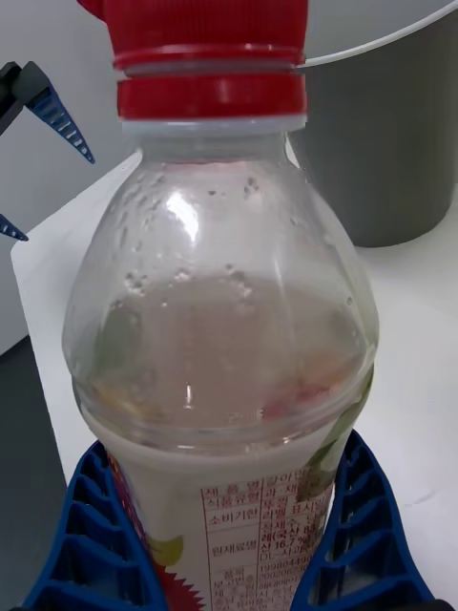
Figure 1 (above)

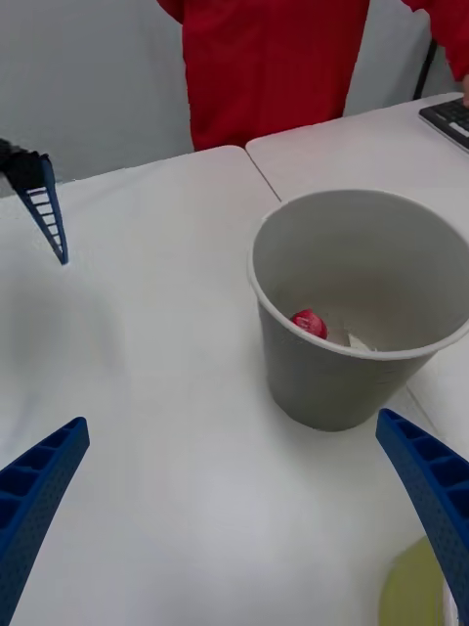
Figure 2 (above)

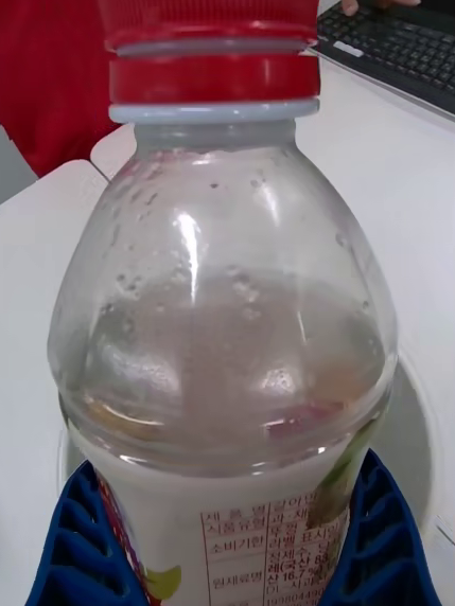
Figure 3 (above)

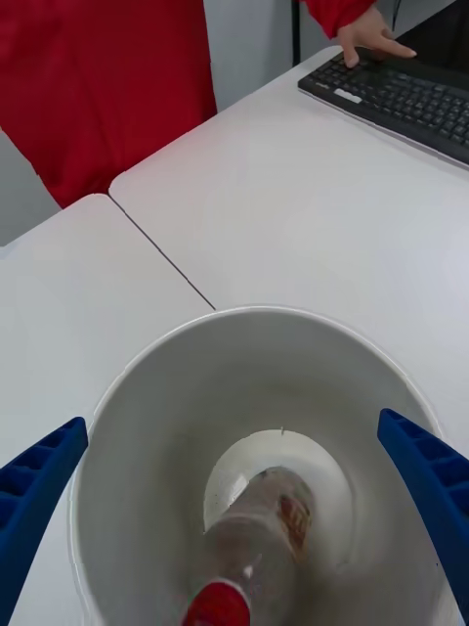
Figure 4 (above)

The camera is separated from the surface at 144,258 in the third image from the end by 26.5 in.
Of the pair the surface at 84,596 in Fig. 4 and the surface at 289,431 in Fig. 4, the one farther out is the surface at 289,431 in Fig. 4.
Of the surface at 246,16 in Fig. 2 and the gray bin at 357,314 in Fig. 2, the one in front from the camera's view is the gray bin at 357,314 in Fig. 2.
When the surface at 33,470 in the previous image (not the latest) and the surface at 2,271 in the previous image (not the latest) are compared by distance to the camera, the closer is the surface at 33,470 in the previous image (not the latest).
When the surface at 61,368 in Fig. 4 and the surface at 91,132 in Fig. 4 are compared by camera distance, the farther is the surface at 91,132 in Fig. 4.
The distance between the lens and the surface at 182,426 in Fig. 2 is 19.3 in.
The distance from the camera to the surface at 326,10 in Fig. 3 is 32.1 in.
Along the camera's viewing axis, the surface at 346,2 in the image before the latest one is 29.0 in out.
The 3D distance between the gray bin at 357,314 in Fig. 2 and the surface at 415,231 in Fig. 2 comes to 5.9 in.
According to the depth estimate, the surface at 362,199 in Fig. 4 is 23.3 in from the camera.
